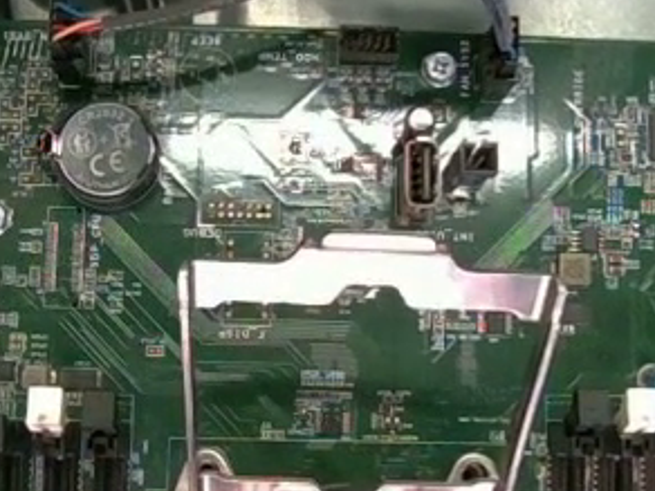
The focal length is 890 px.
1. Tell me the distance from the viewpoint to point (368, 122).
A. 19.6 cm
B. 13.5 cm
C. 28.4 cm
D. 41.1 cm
A. 19.6 cm
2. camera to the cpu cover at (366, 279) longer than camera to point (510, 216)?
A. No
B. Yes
A. No
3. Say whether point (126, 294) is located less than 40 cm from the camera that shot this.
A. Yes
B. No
A. Yes
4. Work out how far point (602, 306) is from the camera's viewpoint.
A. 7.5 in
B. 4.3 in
A. 7.5 in
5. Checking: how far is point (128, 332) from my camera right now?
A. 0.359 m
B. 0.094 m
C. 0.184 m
C. 0.184 m
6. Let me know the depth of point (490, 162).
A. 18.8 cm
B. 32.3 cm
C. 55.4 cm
A. 18.8 cm
